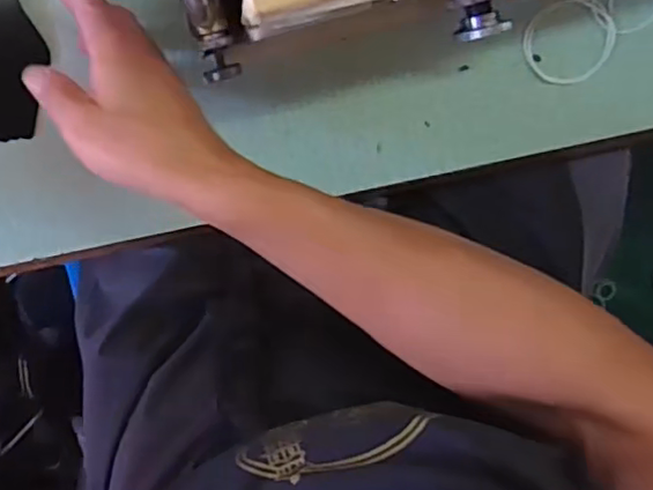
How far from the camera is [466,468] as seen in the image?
0.30m

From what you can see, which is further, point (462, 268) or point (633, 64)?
point (633, 64)

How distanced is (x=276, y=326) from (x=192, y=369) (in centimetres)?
6.4

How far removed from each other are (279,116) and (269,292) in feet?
0.40

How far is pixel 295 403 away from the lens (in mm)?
401

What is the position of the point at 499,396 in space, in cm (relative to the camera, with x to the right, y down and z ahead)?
(8.0, 7.1, 35.4)

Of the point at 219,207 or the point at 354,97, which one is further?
the point at 354,97

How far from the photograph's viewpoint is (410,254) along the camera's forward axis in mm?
342

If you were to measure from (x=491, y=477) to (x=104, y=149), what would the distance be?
0.738ft

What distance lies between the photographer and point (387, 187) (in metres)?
0.49

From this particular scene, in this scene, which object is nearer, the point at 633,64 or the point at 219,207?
the point at 219,207

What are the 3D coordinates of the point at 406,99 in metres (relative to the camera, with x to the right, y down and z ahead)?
(0.052, -0.102, 0.480)

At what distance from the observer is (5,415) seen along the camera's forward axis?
0.93 meters

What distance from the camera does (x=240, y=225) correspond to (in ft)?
1.09

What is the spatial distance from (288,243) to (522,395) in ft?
0.42

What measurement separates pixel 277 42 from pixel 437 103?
0.395ft

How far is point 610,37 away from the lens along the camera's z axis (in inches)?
19.48

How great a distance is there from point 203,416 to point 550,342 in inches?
7.99

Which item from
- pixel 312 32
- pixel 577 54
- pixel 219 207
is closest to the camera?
pixel 219 207

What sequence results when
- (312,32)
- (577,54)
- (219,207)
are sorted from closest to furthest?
(219,207) < (312,32) < (577,54)

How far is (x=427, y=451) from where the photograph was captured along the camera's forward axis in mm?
318

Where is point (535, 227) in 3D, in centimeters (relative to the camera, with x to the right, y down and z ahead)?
(14.7, -1.6, 52.9)

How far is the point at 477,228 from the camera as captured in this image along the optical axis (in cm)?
52.4
